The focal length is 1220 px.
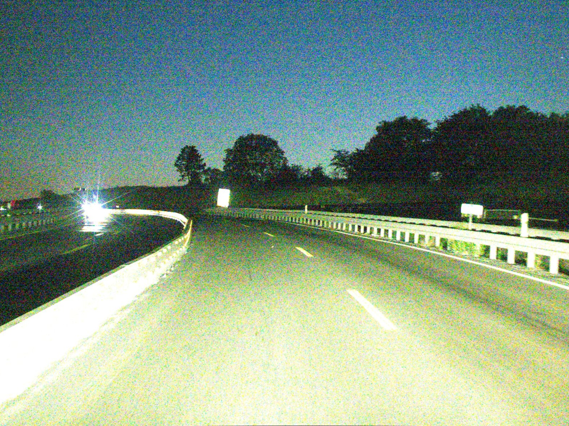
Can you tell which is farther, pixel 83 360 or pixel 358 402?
pixel 83 360

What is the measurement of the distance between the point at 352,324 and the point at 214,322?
1656 mm

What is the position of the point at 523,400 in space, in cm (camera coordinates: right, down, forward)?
(180, 140, 916)

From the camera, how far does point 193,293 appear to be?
18.8 metres

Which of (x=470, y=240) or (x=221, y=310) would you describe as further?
(x=470, y=240)

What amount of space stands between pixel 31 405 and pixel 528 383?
3968mm

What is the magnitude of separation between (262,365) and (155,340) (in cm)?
207

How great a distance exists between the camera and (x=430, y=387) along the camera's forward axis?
9.79 metres

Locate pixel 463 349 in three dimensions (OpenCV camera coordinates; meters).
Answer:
(1.80, 1.37, 12.26)

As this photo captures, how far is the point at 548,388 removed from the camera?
9.73m

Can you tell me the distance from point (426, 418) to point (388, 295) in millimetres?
10218

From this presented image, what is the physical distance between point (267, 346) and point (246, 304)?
471cm

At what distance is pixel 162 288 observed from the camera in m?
19.7

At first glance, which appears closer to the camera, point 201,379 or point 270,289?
point 201,379

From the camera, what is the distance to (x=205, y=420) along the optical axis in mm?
8304

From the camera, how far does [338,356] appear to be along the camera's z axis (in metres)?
11.6

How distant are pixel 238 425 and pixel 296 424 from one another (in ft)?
1.25

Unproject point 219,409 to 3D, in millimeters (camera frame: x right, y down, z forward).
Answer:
(-460, 1382, 8615)

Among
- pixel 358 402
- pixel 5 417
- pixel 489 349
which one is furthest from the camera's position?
pixel 489 349

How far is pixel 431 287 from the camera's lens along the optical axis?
20612 millimetres

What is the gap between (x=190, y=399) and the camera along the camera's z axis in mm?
9069

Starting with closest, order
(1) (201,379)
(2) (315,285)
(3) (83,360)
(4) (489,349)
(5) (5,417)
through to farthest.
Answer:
(5) (5,417) → (1) (201,379) → (3) (83,360) → (4) (489,349) → (2) (315,285)

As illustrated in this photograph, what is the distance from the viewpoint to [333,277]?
22.7 m
